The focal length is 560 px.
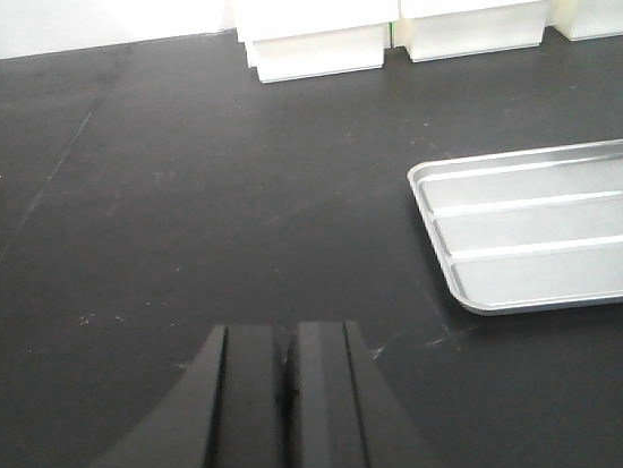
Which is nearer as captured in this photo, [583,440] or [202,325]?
[583,440]

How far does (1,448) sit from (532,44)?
1.849 ft

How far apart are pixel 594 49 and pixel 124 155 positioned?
457 millimetres

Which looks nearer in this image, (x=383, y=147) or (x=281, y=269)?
(x=281, y=269)

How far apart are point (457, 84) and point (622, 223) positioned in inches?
9.16

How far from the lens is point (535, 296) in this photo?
0.301m

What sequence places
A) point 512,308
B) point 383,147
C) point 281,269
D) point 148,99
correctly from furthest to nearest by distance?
1. point 148,99
2. point 383,147
3. point 281,269
4. point 512,308

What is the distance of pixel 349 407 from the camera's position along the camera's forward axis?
0.088 meters

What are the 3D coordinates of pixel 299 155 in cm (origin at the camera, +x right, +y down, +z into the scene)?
(-0.9, -6.4, 45.4)

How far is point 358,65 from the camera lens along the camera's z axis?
57.4cm

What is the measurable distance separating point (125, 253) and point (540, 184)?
0.924 ft

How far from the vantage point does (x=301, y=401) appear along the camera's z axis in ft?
0.292

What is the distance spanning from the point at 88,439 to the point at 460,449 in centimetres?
16.8

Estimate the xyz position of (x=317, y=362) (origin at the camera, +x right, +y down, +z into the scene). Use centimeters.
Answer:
(0.1, 2.3, 9.9)

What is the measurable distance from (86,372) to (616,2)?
1.844ft

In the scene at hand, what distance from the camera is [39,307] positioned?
33.7cm

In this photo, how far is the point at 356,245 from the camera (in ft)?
1.163

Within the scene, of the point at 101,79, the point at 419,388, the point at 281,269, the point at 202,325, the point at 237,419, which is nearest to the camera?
the point at 237,419

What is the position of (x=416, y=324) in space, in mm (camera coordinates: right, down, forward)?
(55, 47, 297)

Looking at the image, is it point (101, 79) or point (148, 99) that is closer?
point (148, 99)

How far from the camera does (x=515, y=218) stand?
0.355m

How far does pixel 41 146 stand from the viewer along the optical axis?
20.62 inches

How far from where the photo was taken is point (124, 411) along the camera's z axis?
0.272 metres
